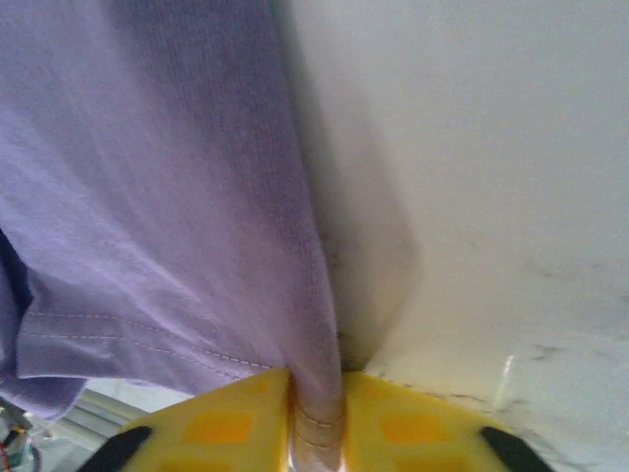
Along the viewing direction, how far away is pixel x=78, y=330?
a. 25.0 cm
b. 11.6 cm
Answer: b.
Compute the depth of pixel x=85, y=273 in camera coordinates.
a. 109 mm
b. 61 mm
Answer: a.
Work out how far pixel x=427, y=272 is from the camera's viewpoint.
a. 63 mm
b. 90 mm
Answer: a.
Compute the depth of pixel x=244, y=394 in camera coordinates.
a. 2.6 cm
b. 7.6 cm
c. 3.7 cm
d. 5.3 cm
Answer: b.
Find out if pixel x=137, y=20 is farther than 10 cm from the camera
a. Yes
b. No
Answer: b.
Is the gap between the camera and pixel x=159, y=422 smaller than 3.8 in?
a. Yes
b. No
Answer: a.
